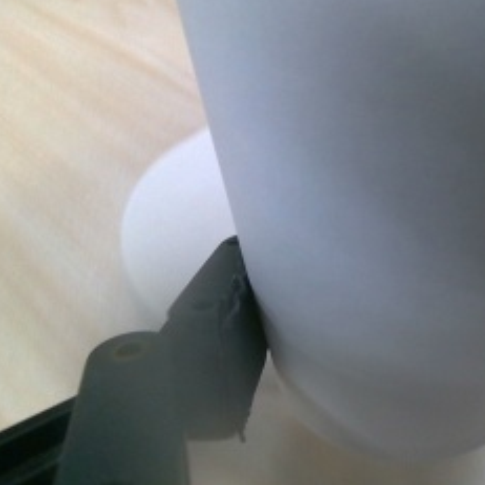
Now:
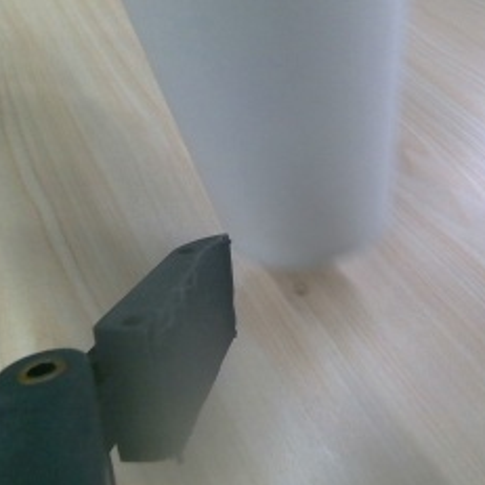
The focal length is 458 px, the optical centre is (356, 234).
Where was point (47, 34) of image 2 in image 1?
out of view
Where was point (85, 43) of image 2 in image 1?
out of view
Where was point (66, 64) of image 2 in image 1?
out of view
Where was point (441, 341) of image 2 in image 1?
[63, 107]
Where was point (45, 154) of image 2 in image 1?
out of view
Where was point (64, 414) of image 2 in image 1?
on the gripper
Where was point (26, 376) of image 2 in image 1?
on the gripper
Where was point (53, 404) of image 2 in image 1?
on the gripper
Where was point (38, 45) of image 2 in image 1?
out of view
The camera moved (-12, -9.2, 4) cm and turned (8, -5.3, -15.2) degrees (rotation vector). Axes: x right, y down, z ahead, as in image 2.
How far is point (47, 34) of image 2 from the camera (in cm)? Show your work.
In image 1: out of view, so can't triangulate
Estimated depth ~ 26.4 cm
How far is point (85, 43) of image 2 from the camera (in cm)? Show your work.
In image 1: out of view, so can't triangulate
Estimated depth ~ 26.6 cm
